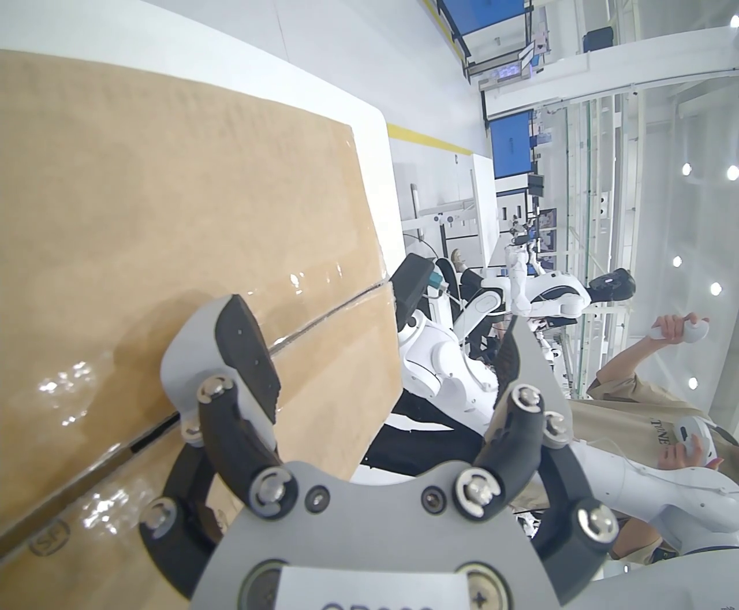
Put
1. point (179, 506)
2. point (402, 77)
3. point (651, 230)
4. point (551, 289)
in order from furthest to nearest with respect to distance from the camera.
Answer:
point (651, 230) > point (402, 77) > point (551, 289) > point (179, 506)

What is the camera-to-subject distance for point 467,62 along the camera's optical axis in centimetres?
442.1

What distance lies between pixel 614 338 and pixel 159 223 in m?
7.71

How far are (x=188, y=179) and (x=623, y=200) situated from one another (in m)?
7.33

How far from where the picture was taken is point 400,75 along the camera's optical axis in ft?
7.24

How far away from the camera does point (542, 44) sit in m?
4.23

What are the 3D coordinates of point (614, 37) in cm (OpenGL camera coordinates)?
(401.8, 453.6, -400.1)

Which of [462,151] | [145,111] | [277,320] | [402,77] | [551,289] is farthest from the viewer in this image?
[462,151]

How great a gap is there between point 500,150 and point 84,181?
22.542 feet

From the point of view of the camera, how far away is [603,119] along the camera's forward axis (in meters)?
4.99

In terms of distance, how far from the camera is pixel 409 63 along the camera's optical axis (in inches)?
93.52

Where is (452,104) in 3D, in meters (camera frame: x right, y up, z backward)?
(1.057, 2.771, -3.691)

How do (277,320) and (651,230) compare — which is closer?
(277,320)

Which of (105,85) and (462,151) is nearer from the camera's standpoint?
(105,85)

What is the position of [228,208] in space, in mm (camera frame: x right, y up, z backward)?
(-64, 42, -118)

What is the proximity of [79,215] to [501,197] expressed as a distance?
3045 millimetres

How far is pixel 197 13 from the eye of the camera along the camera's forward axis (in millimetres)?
788

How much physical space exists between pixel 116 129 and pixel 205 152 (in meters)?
0.03

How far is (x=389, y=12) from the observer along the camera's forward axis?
6.583 feet

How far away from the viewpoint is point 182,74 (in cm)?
23.9

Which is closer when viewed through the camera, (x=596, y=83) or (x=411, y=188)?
(x=411, y=188)

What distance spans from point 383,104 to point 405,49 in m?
0.89

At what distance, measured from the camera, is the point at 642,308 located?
5.37 metres
